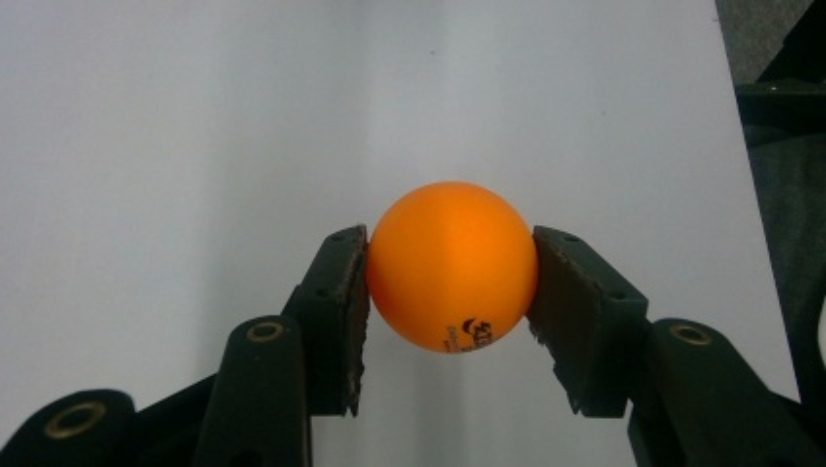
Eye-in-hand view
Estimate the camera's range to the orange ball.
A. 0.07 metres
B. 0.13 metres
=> A
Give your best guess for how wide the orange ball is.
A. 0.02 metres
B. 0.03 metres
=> B
